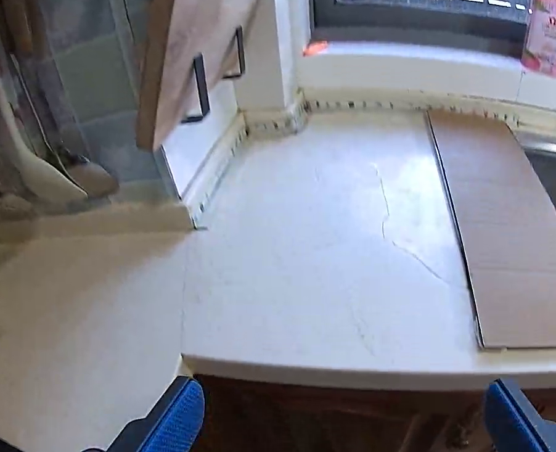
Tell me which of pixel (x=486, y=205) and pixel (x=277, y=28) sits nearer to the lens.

pixel (x=486, y=205)

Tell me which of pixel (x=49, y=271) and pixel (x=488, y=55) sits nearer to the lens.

pixel (x=49, y=271)

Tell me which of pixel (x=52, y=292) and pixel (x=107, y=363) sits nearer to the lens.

pixel (x=107, y=363)

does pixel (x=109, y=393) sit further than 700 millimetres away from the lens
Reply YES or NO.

NO

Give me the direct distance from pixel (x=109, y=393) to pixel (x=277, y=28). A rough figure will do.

551 millimetres

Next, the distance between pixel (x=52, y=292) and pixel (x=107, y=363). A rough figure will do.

170 millimetres

